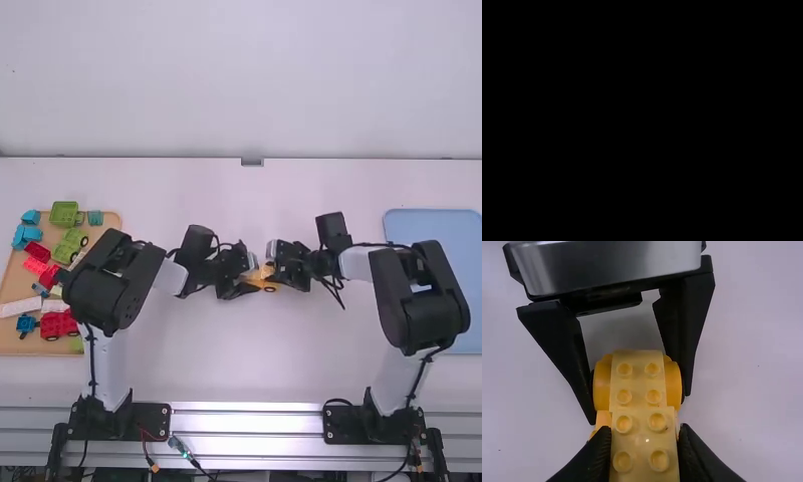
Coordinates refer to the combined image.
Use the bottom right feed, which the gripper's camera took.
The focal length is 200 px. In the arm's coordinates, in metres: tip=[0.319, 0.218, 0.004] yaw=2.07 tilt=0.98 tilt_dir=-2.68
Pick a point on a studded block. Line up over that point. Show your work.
Studded block: pixel (646, 442)
Going straight down, the gripper lands at: (644, 435)
Error right in the picture ≈ 0.001 m
Error up in the picture ≈ -0.004 m
Picture right, in the arm's axes = (cos(yaw), sin(yaw)) = (cos(2.07), sin(2.07)) = (-0.479, 0.878)
Picture up, in the arm's axes = (-sin(yaw), cos(yaw)) = (-0.878, -0.479)
Move = error right × picture right + error up × picture up = 0.001 × (-0.479, 0.878) + (-0.004) × (-0.878, -0.479) = (0.003, 0.003) m
Target = tip + move = (0.319, 0.218) + (0.003, 0.003) = (0.322, 0.221) m
Length of the move = √(0.003² + 0.003²) = 0.004 m
Lined up before the move (within 0.02 m)? 0.004 < 0.02, so yes
